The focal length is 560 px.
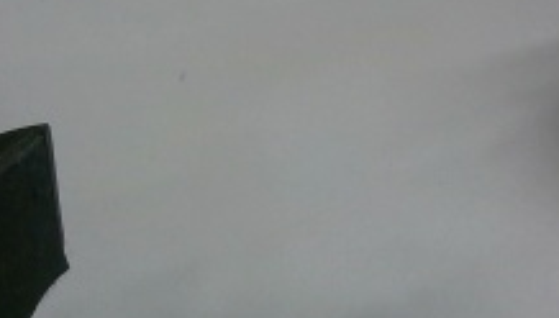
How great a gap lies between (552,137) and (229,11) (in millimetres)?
190

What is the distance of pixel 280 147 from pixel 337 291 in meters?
0.075

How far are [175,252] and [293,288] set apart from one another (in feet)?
0.151

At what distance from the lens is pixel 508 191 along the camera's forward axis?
0.240 meters

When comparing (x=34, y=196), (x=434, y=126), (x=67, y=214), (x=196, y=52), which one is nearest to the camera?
(x=34, y=196)

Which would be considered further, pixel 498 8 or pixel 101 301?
pixel 498 8

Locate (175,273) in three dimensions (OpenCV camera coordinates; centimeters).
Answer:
(-3.8, 4.1, 20.5)

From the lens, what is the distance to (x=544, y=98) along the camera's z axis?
286 mm

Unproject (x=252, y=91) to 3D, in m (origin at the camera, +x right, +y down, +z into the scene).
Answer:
(-0.014, -0.034, 0.279)

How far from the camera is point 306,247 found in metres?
0.215

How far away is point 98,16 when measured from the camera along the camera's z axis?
0.319m

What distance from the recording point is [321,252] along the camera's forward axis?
0.214m

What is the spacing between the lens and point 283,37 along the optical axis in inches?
12.39

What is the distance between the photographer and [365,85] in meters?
0.287

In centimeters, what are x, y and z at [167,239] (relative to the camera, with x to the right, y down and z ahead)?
(-4.3, 3.1, 21.5)

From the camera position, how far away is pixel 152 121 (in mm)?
260

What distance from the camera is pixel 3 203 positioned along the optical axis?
0.074m

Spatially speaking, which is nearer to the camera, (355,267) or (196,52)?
(355,267)

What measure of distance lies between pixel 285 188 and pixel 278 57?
9.4 cm

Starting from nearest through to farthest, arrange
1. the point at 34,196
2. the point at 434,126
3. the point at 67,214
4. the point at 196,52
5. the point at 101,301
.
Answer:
the point at 34,196 < the point at 101,301 < the point at 67,214 < the point at 434,126 < the point at 196,52

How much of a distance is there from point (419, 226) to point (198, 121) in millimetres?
110

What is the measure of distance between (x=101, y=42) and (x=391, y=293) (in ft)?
0.668

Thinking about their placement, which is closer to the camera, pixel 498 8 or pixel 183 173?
pixel 183 173
